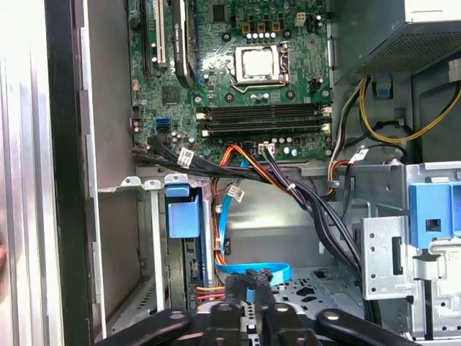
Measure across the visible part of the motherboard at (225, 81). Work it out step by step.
Real size ~ 24.4 cm
Edge pixels: (131, 81), (329, 81)
Size in pixels = 329 - 131 = 198 px
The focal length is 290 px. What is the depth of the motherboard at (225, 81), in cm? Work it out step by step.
Distance from the camera = focal length * real size / size in pixels = 290 * 24.4 / 198 = 35.7 cm
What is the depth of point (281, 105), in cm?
34.6
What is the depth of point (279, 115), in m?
0.345
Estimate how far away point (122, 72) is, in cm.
32.7
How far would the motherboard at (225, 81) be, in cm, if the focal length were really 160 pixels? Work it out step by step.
Distance from the camera = focal length * real size / size in pixels = 160 * 24.4 / 198 = 19.7 cm
